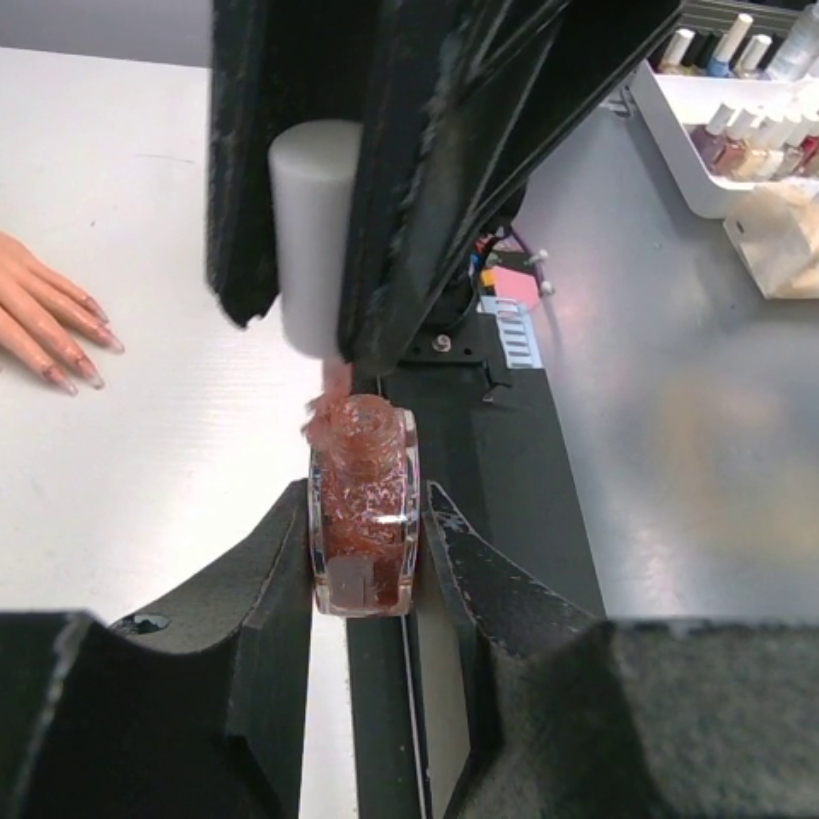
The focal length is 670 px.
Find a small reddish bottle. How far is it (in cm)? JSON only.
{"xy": [364, 456], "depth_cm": 12.6}
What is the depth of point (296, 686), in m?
0.103
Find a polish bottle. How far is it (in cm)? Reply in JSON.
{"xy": [708, 137], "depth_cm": 66.5}
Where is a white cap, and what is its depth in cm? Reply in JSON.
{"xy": [683, 46], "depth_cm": 70.5}
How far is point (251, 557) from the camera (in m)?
0.101
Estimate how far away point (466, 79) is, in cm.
7.6
